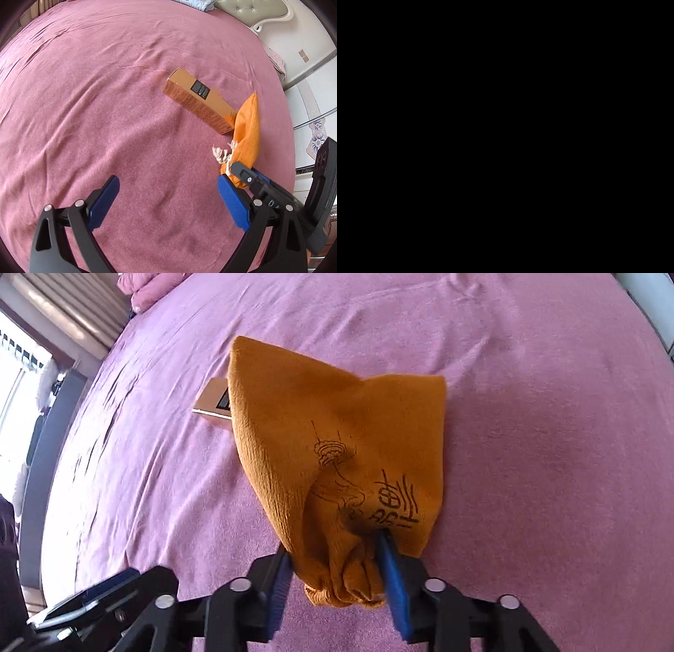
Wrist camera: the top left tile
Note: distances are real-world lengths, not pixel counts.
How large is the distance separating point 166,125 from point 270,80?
22.09 inches

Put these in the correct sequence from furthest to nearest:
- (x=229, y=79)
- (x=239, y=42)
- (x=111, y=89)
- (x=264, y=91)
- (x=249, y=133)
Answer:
(x=239, y=42) → (x=264, y=91) → (x=229, y=79) → (x=111, y=89) → (x=249, y=133)

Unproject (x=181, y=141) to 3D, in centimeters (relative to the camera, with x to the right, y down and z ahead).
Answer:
(1.8, 0.0, 18.9)

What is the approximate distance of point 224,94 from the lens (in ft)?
0.82

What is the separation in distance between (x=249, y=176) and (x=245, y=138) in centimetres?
4.8

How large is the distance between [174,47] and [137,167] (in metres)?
0.28

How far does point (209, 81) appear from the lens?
0.25 meters

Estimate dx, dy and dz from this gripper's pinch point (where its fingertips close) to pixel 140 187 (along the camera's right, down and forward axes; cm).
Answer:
(-3.7, 2.6, 2.9)

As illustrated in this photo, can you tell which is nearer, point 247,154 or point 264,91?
point 247,154

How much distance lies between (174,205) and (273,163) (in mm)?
272

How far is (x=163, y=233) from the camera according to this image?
15.0cm

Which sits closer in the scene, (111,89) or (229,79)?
(111,89)

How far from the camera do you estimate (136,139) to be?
0.566 ft

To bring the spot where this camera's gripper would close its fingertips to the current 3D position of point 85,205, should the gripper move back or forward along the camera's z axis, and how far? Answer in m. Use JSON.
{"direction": "back", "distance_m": 0.066}

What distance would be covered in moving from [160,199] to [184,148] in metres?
0.08

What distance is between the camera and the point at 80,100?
162 millimetres

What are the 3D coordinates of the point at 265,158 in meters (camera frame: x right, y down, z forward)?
(0.230, 0.039, 0.242)

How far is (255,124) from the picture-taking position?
0.429 ft

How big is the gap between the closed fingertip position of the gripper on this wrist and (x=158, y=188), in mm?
47

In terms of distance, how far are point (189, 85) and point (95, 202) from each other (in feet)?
0.58

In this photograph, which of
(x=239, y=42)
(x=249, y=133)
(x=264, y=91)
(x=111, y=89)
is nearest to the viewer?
(x=249, y=133)

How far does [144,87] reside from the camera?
19.7 cm

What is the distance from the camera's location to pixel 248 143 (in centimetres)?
14.0

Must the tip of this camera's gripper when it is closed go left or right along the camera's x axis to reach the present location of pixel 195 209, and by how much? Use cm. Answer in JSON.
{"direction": "right", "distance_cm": 3.9}

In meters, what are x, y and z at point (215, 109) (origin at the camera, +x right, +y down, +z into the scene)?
(0.069, -0.047, 0.177)

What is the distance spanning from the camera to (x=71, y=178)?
13.4 centimetres

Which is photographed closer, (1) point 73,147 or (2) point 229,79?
(1) point 73,147
